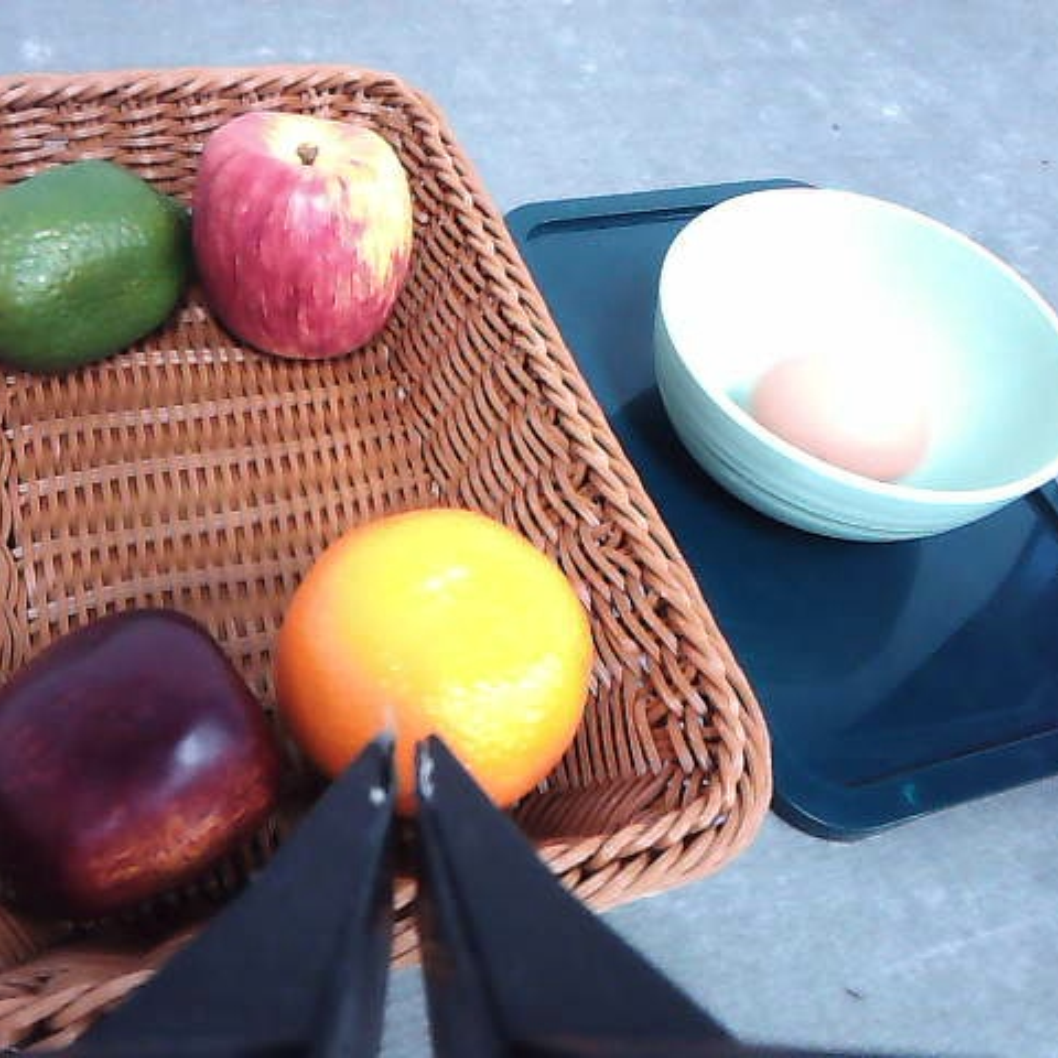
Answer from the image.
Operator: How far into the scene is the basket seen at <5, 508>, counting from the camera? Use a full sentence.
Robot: In this image, the depth of the basket seen at <5, 508> is roughly 29.6 cm.
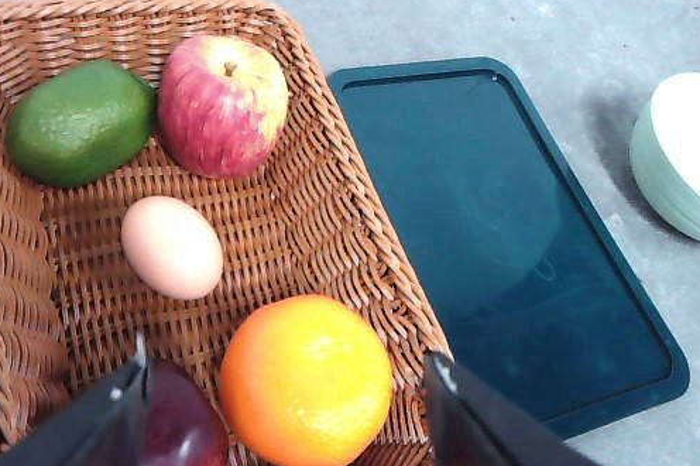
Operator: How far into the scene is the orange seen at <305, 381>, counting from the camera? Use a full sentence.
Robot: In this image, the depth of the orange seen at <305, 381> is roughly 26.7 cm.
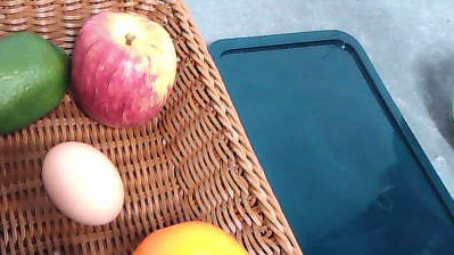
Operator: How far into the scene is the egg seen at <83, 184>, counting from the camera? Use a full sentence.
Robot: In this image, the depth of the egg seen at <83, 184> is roughly 30.4 cm.
